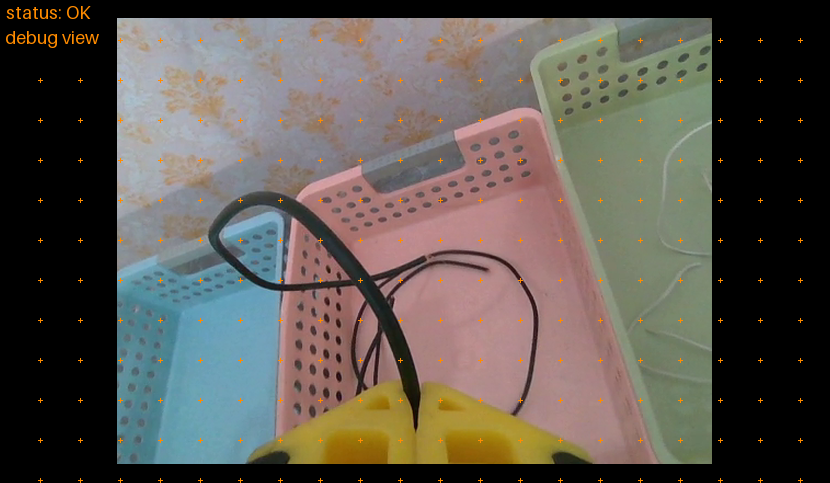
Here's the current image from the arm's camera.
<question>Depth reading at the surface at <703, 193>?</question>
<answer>30.7 cm</answer>
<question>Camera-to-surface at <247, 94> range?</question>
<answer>36.1 cm</answer>
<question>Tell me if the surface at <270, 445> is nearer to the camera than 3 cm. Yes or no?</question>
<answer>no</answer>
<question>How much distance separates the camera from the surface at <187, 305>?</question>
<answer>46.3 cm</answer>
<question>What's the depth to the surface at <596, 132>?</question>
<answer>36.6 cm</answer>
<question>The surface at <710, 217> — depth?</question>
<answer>29.8 cm</answer>
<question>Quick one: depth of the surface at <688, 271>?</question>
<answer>28.8 cm</answer>
